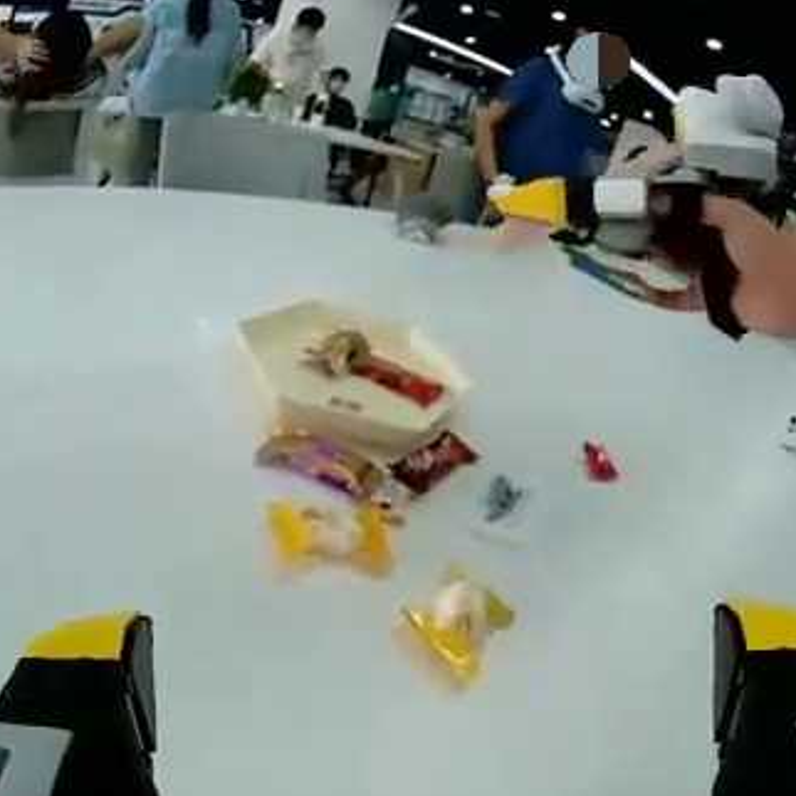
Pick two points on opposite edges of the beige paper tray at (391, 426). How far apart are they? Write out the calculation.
Real span ≈ 19.5 cm
Edges: (247, 346), (451, 405)
Span in the image = sqrt((451 - 247)^2 + (405 - 346)^2) = 212 px
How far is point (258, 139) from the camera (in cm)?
107.6
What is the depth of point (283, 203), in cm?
102.3
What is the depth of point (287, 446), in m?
0.361
